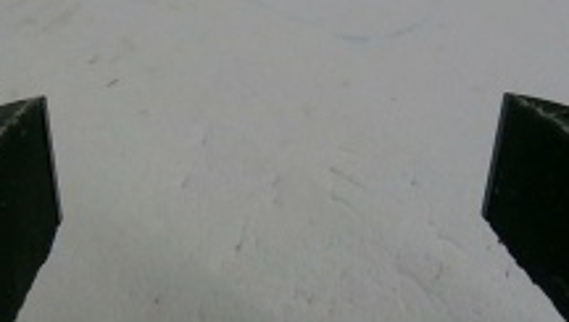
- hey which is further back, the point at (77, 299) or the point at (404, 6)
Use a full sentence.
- From the camera's viewpoint, the farther of the point at (77, 299) and the point at (404, 6) is the point at (404, 6).
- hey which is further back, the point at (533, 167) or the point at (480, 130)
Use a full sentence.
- From the camera's viewpoint, the farther of the point at (533, 167) and the point at (480, 130) is the point at (480, 130).
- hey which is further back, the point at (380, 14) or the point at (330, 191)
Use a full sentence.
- From the camera's viewpoint, the farther of the point at (380, 14) and the point at (330, 191) is the point at (380, 14).
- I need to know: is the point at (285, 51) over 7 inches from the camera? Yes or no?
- Yes.
